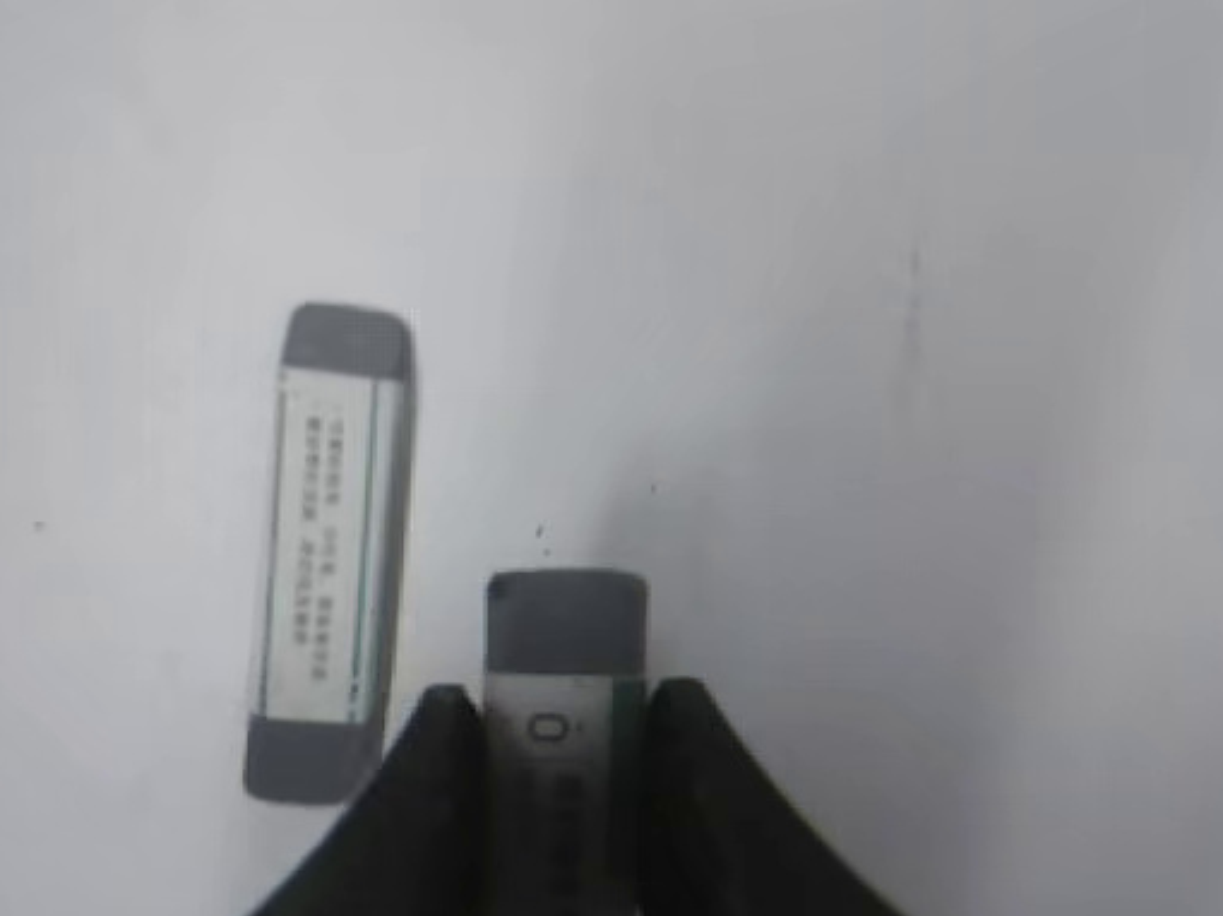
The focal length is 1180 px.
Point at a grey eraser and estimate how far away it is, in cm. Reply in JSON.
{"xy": [563, 830], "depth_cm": 10.3}
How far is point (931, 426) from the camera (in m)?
0.15
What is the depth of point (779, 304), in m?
0.15
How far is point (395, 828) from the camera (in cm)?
9.0
